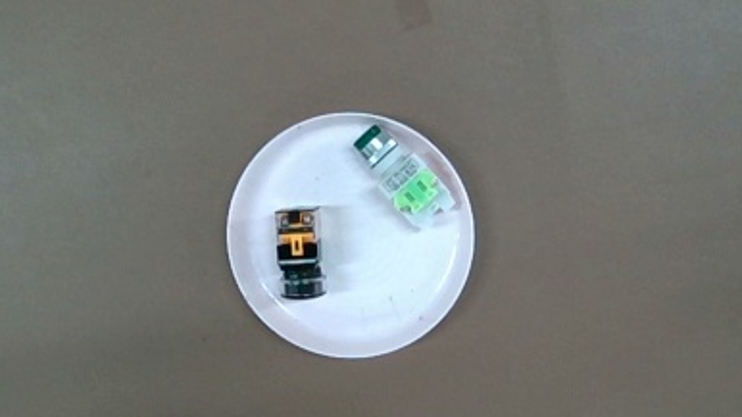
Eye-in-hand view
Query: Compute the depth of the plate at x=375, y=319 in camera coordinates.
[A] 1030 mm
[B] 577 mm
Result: [B]
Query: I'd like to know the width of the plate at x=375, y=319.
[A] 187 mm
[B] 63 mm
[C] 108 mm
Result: [A]
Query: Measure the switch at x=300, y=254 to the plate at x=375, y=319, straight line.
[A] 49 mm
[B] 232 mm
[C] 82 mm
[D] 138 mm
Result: [C]
